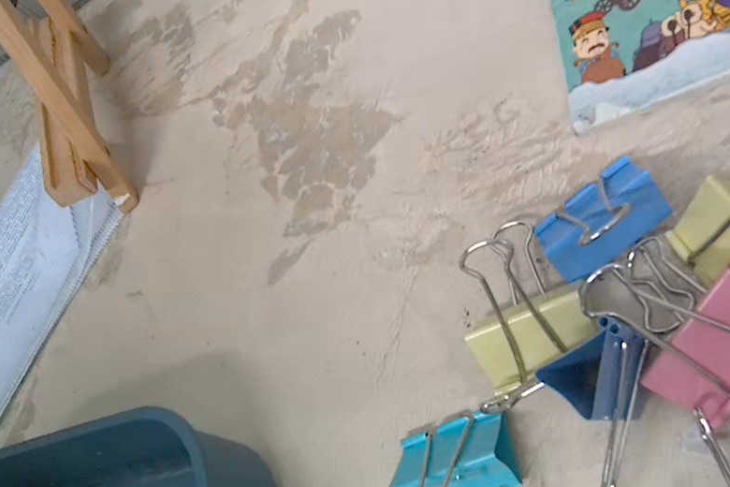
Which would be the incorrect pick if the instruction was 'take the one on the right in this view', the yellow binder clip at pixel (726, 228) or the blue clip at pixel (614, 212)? the blue clip
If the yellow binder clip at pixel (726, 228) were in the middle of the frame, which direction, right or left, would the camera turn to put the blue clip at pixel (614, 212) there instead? left
